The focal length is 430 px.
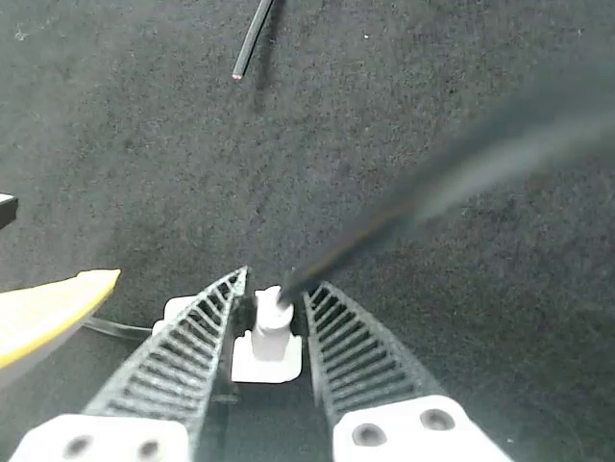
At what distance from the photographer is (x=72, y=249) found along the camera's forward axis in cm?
19.5

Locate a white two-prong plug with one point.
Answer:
(261, 347)

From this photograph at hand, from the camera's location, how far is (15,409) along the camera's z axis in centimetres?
18.5

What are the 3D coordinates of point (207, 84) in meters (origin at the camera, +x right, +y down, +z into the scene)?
(-0.049, -0.066, 0.195)

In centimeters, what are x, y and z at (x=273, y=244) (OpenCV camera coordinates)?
(-1.7, 0.5, 16.9)

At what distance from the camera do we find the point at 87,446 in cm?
7.2

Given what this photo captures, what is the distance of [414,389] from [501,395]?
0.06 m

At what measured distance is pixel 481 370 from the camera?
138mm

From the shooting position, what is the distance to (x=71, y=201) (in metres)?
0.20

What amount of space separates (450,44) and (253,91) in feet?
0.27

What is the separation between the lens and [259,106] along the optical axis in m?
0.18

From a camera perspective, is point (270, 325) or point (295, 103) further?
point (295, 103)

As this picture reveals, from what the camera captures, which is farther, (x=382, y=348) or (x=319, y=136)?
(x=319, y=136)

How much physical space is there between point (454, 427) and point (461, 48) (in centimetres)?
14.1

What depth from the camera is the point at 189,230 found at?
181 millimetres

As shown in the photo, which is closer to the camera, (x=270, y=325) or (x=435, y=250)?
(x=270, y=325)

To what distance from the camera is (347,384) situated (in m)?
0.09

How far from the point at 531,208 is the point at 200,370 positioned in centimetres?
11.6
